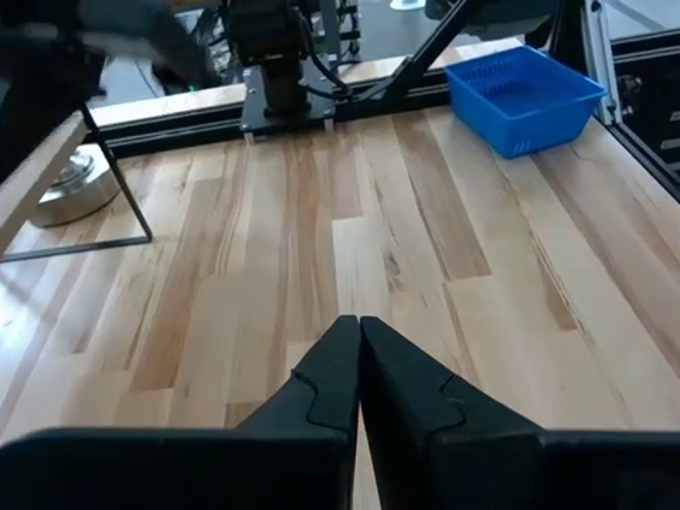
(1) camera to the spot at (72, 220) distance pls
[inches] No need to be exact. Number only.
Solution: 21
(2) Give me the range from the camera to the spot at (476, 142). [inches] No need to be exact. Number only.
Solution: 22
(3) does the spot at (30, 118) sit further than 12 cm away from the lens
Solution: Yes.
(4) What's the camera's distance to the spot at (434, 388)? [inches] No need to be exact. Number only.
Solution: 3
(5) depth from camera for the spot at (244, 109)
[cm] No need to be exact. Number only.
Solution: 64
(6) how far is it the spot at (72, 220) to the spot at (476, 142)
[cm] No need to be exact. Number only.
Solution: 49
